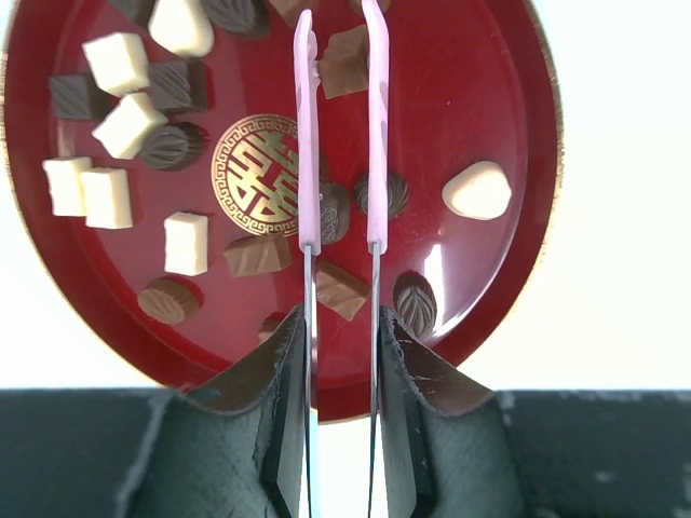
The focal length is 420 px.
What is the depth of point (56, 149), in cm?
25.5
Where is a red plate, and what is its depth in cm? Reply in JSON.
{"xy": [473, 99], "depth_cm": 21.4}
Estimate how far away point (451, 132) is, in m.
0.22
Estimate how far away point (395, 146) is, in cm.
22.7
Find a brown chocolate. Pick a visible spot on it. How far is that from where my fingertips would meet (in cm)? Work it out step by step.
Where the fingertips would meet: pixel (343, 312), depth ≈ 14.9 cm
Brown chocolate: pixel (260, 254), depth ≈ 24.1 cm
Ahead = object depth − fingertip depth = 24.1 − 14.9 = 9.2 cm
Right of the fingertips ≈ -4.9 cm
Down from the fingertips ≈ -2.2 cm
Total distance = √(ahead² + right² + down²) = √(9.2² + (-4.9)² + (-2.2)²) = 10.7 cm
